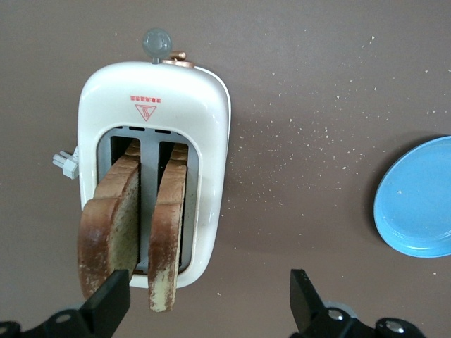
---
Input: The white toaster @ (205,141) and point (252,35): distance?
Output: The white toaster @ (205,141) and point (252,35) are 0.196 metres apart.
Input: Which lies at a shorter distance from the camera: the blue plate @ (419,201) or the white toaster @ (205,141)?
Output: Of the blue plate @ (419,201) and the white toaster @ (205,141), the lower depth value goes to the white toaster.
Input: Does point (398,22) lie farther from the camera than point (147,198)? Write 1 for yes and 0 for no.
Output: 1
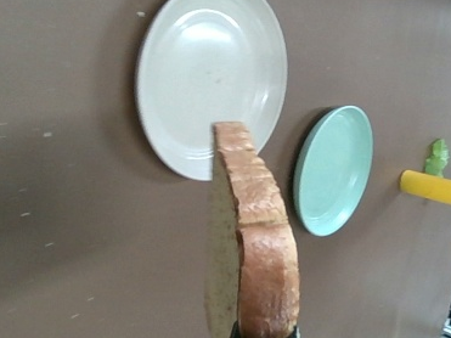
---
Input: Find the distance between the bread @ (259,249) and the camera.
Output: By my estimate, the bread @ (259,249) is 0.137 metres from the camera.
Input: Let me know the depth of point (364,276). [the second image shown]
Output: The distance between the camera and point (364,276) comes out to 0.937 metres.
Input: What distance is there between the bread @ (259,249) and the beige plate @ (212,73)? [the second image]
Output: The distance of the bread @ (259,249) from the beige plate @ (212,73) is about 0.377 metres.
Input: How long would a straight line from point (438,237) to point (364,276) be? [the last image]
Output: From point (438,237) to point (364,276) it is 0.492 metres.
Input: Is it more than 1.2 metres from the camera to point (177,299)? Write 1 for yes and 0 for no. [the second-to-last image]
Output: 0
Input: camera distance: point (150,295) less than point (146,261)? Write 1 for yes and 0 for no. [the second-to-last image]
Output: 1
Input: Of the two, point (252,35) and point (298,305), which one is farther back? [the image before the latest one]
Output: When point (252,35) and point (298,305) are compared by camera distance, the farther is point (252,35).
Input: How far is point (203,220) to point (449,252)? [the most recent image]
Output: Measured in 3D, the distance from point (203,220) to point (449,252) is 1.182 metres.
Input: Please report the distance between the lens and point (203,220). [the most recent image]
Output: The distance between the camera and point (203,220) comes out to 0.544 metres.
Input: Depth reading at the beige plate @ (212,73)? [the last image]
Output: The estimated depth of the beige plate @ (212,73) from the camera is 0.493 metres.
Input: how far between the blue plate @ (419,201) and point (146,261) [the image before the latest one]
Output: Going straight from the blue plate @ (419,201) to point (146,261) covers 0.408 metres.
